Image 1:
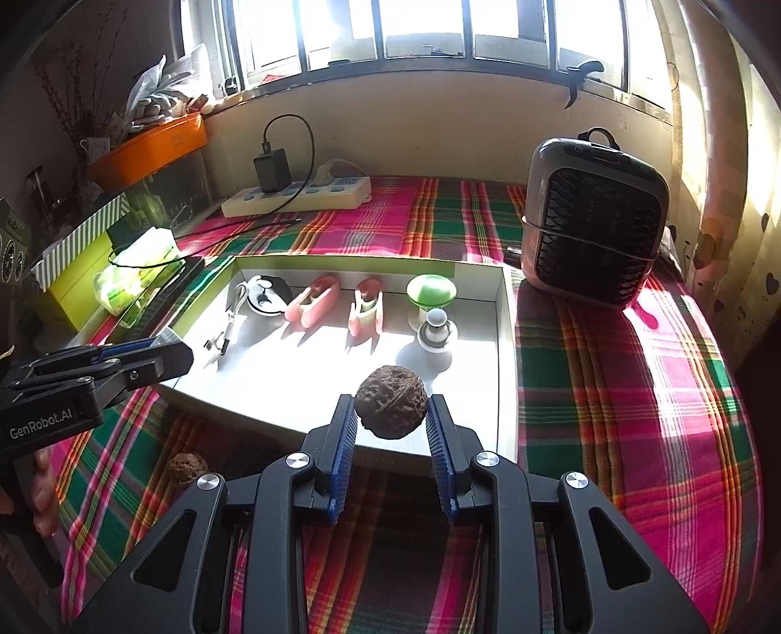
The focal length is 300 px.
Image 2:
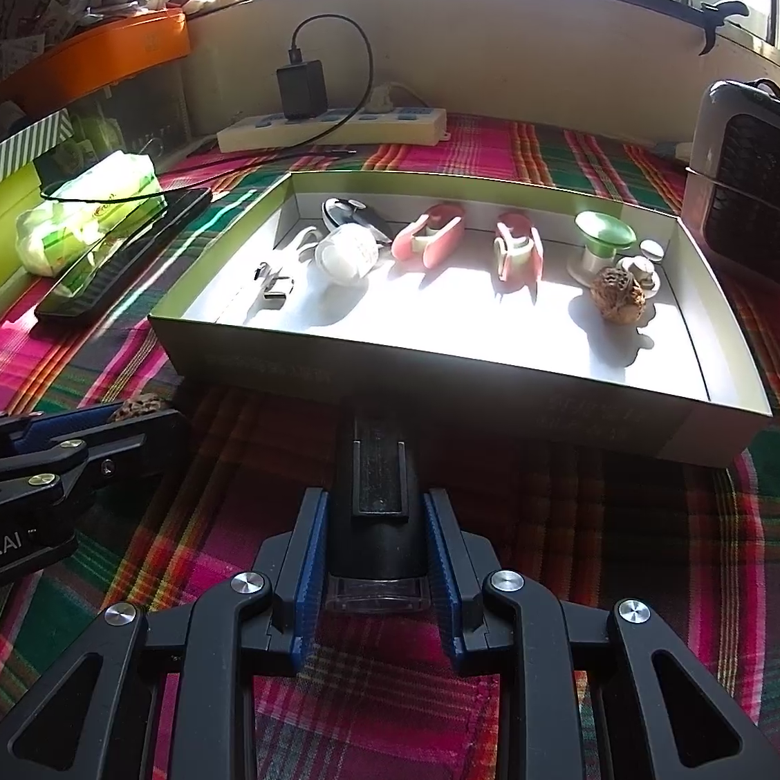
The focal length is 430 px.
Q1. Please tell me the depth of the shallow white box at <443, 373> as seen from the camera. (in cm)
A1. 13.1cm

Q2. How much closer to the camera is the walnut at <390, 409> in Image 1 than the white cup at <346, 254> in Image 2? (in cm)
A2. 9.0cm

